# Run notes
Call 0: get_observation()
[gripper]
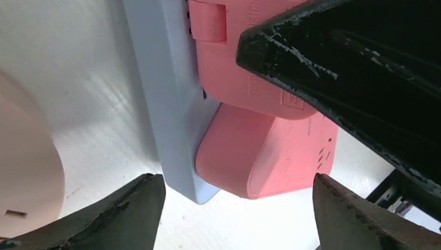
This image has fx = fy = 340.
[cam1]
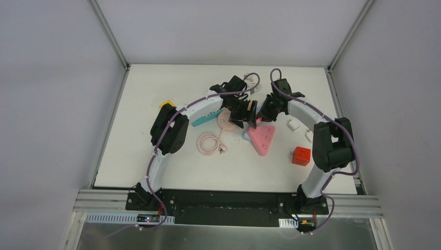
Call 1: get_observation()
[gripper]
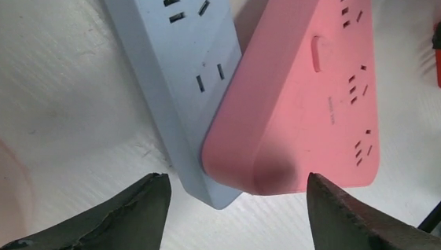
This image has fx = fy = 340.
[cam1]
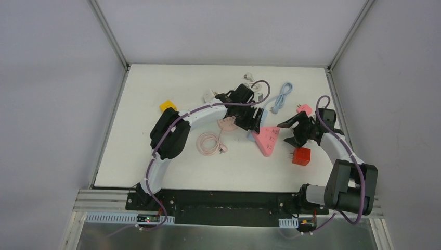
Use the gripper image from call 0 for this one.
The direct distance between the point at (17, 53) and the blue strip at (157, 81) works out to 55 mm.
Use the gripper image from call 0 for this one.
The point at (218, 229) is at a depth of 262 mm.
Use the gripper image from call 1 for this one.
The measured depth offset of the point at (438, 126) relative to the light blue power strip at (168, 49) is 152 mm.
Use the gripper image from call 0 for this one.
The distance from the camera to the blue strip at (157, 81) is 146 mm.
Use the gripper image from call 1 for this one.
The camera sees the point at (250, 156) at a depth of 135 mm.
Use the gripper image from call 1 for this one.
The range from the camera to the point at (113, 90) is 165 mm.
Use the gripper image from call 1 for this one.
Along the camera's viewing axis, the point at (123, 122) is 172 mm out.
